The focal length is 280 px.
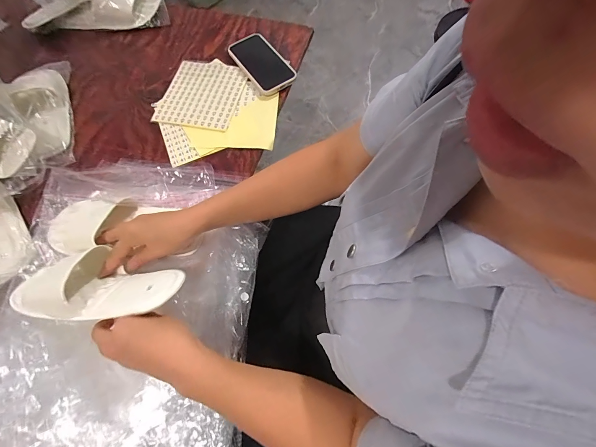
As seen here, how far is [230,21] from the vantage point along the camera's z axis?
68.3 cm

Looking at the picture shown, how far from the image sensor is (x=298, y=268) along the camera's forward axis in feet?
1.749

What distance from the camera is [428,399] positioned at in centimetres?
16.9

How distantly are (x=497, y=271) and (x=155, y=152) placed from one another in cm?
57.5

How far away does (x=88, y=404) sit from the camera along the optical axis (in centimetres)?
36.1

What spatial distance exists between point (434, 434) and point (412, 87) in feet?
0.900

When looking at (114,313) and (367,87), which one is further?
(367,87)

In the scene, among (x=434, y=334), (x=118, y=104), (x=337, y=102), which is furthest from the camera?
(x=337, y=102)

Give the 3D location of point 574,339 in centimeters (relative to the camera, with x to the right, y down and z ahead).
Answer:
(11.2, 4.7, 11.5)

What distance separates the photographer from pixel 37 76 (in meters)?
0.599

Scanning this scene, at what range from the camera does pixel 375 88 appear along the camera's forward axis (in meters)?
1.444

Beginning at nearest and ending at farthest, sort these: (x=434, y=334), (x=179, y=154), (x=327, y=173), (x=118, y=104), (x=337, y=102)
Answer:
(x=434, y=334) → (x=327, y=173) → (x=179, y=154) → (x=118, y=104) → (x=337, y=102)

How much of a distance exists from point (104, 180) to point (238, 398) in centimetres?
43.5

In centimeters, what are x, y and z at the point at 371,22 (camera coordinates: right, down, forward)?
(44.5, -122.1, 172.6)

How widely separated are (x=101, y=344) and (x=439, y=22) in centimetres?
209.8

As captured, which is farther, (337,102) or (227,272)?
(337,102)

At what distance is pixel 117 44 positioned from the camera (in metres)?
0.671

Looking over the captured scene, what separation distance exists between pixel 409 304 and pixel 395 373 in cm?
4.8

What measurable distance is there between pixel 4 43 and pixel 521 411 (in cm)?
105.5

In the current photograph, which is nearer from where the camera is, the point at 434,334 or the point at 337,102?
the point at 434,334

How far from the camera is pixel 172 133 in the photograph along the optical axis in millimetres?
558

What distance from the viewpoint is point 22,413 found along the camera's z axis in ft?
1.099

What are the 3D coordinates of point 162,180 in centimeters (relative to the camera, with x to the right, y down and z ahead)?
(-24.1, -7.7, 50.8)
